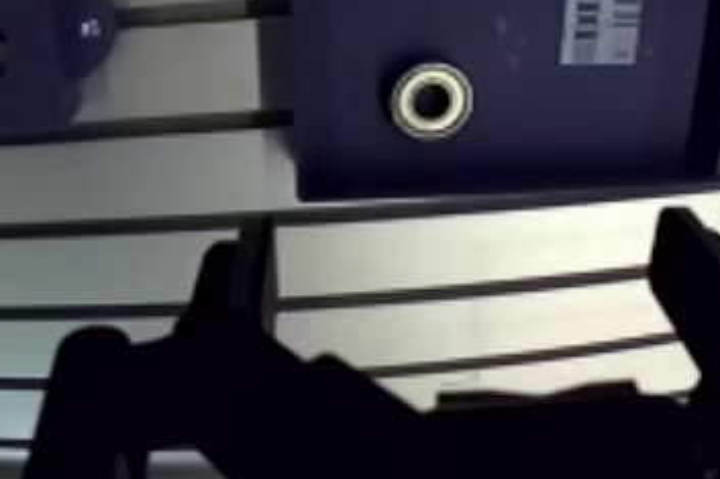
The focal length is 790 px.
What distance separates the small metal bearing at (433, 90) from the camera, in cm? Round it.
about 33 centimetres
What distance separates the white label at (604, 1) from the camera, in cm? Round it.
about 32 centimetres
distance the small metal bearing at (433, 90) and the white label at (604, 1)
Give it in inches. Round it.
about 3 inches
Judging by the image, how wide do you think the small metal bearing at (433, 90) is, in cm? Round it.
about 3 centimetres
